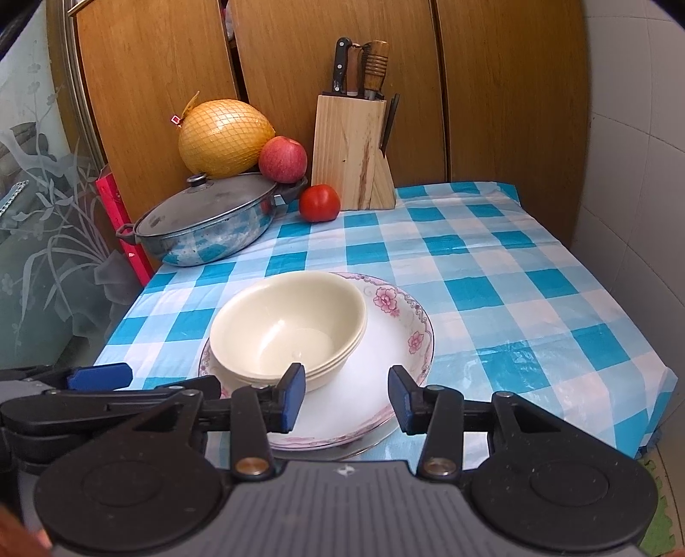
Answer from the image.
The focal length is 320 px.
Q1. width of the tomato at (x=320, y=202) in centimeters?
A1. 6.8 cm.

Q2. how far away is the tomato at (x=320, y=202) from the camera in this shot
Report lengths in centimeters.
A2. 50.2 cm.

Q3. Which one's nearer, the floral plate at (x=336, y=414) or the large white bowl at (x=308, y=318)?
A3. The floral plate.

